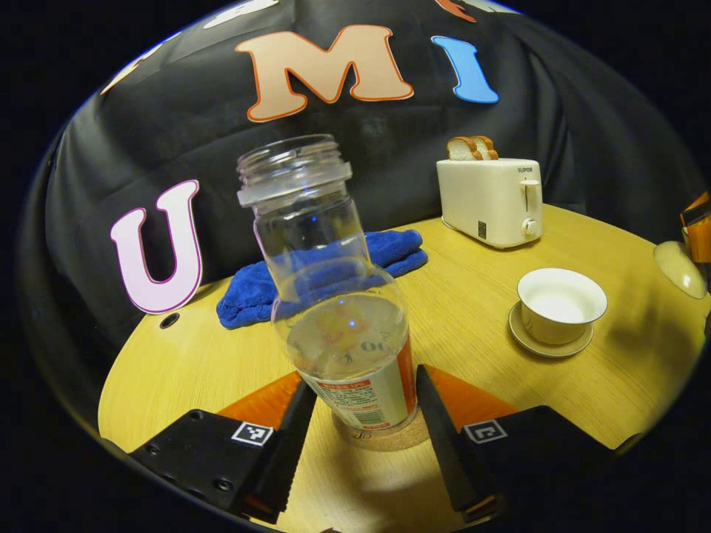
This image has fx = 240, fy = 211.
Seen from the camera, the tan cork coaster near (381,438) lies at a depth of 11.5cm.
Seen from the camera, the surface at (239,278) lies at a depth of 35.7cm.
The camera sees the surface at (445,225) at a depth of 50.8cm.
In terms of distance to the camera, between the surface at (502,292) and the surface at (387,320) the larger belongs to the surface at (502,292).
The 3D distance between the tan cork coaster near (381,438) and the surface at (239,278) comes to 33.5cm.
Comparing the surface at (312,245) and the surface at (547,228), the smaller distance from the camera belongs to the surface at (312,245).
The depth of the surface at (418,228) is 51.9cm.
